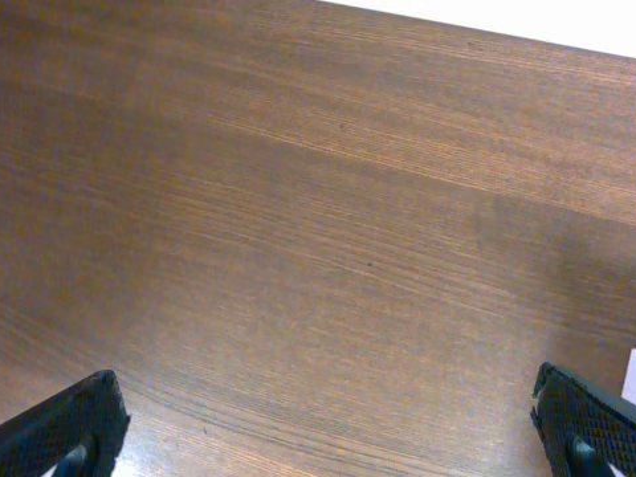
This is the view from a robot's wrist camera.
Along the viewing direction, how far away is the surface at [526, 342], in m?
0.361m
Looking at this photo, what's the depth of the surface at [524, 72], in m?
0.388m
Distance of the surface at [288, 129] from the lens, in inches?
16.4in
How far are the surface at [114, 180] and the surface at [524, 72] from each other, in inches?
16.1in
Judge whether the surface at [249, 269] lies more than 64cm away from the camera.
no
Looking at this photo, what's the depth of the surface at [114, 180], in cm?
44.0cm
